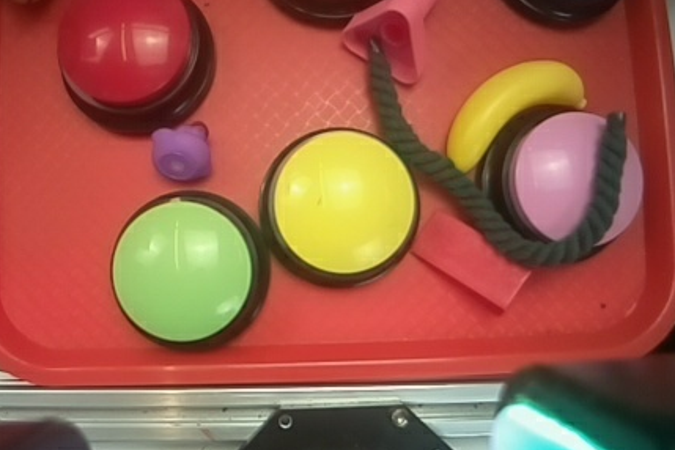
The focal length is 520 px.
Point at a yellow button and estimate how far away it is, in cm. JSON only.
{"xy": [340, 203], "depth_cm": 25.7}
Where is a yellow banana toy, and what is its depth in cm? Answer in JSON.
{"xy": [512, 101], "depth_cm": 26.9}
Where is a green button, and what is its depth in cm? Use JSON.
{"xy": [186, 268], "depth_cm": 25.4}
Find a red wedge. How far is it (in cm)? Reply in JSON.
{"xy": [474, 261], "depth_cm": 28.1}
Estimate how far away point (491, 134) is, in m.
0.272
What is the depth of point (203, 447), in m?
0.286
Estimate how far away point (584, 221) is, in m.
0.263
